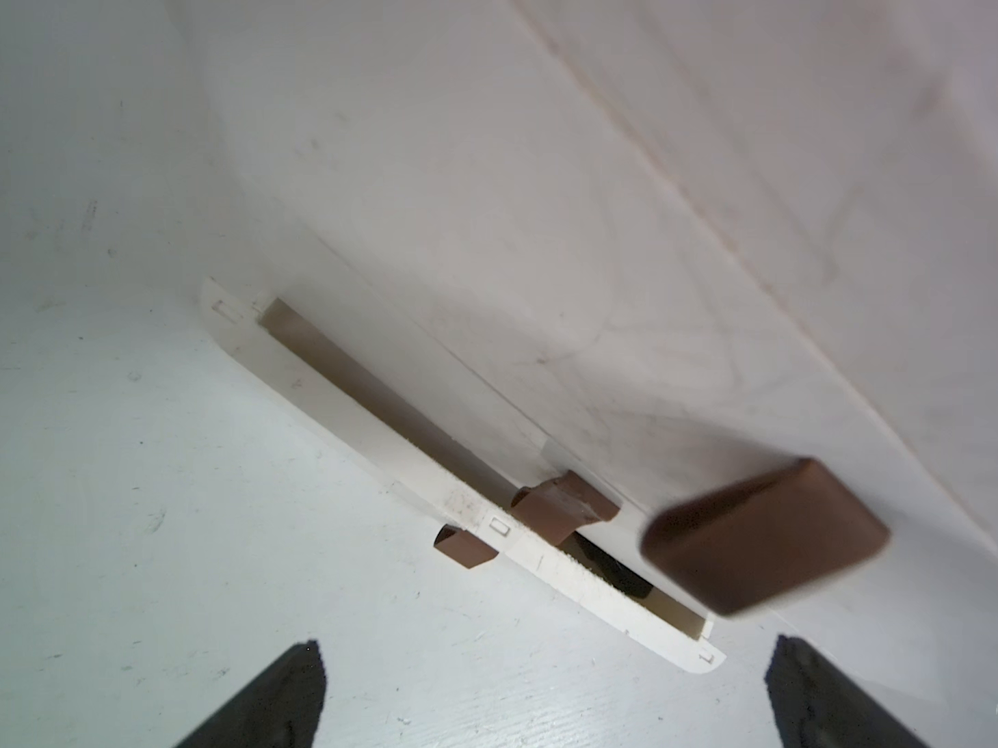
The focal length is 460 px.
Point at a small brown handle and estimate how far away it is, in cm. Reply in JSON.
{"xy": [466, 550], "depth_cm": 21.9}
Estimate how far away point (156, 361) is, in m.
0.209
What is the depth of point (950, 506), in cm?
6.4
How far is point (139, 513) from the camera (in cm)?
20.0
